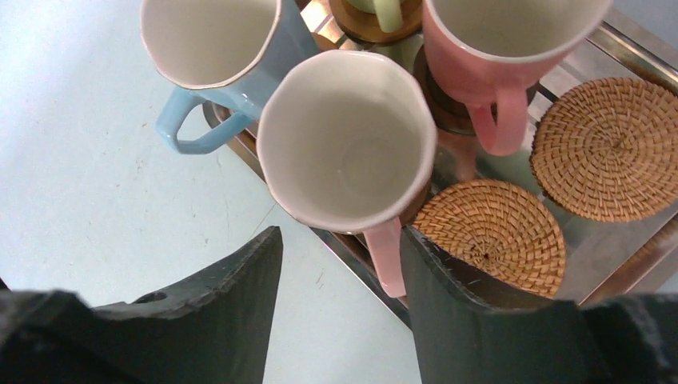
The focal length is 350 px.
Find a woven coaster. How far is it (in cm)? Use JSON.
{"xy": [486, 219], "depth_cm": 24.6}
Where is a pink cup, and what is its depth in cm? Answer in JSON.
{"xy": [535, 31], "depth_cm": 18.7}
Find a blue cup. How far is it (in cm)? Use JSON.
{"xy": [227, 46], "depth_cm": 20.5}
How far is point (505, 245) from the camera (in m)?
0.242
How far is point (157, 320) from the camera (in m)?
0.050
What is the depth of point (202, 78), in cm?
18.7
